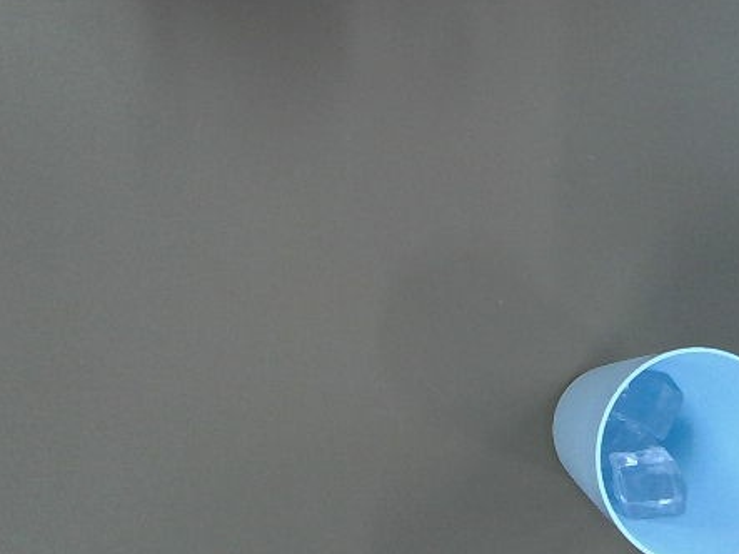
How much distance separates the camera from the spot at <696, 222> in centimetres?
36.4
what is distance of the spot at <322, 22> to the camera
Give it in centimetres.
35.7
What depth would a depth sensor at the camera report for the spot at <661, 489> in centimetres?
32.0
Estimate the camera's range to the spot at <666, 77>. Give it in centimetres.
36.8
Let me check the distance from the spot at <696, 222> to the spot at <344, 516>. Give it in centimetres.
21.2
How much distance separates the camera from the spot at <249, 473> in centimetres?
33.9
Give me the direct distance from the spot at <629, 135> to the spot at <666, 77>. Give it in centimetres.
3.6
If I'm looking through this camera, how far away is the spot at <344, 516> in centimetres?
34.1
